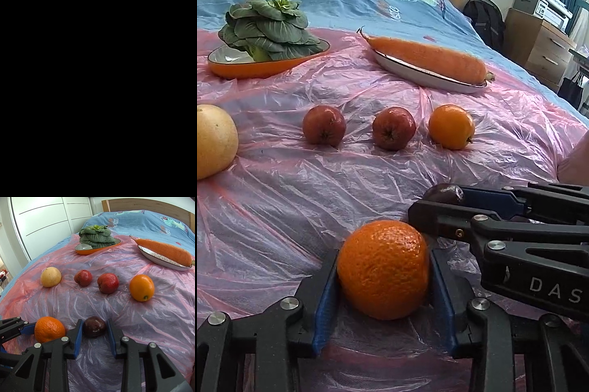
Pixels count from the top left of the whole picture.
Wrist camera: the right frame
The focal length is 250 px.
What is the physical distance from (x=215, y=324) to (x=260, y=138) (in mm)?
138

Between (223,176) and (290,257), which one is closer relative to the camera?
(290,257)

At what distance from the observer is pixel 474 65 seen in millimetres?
330

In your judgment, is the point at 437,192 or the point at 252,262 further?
the point at 437,192

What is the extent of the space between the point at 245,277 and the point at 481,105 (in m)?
0.28

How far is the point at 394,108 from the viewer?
18.4 centimetres

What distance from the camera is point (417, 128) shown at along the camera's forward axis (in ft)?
0.69

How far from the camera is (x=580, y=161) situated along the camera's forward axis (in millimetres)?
217

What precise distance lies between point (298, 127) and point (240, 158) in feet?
0.17

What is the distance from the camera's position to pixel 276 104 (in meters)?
0.18

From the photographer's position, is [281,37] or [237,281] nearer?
[237,281]

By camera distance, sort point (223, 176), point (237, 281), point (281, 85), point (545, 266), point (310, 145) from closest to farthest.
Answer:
point (545, 266) < point (237, 281) < point (223, 176) < point (310, 145) < point (281, 85)

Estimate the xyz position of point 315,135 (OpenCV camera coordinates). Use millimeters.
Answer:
(-54, -42, 164)

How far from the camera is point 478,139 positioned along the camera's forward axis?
0.22 metres

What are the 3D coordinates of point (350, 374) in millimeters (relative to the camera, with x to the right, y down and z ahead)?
(-16, 72, 80)

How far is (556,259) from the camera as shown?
75mm

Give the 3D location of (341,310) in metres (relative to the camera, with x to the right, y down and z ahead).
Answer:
(-0.022, 0.050, 0.099)

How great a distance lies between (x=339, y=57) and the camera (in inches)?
10.07

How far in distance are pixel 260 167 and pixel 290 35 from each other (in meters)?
0.21

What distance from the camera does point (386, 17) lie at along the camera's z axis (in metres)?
0.77

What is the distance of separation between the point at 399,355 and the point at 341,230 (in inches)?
2.65

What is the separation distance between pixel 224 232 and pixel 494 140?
234 mm

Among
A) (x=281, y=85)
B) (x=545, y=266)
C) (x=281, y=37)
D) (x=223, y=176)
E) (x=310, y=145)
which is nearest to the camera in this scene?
(x=545, y=266)
